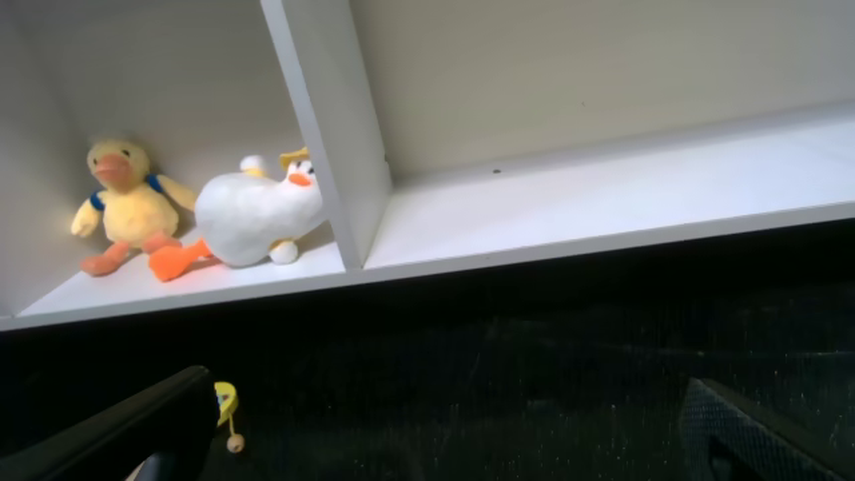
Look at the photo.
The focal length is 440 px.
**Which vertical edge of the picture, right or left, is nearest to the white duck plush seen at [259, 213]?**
left

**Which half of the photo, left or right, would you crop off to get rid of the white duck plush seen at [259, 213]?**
left

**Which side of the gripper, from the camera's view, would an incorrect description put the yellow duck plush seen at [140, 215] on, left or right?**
right

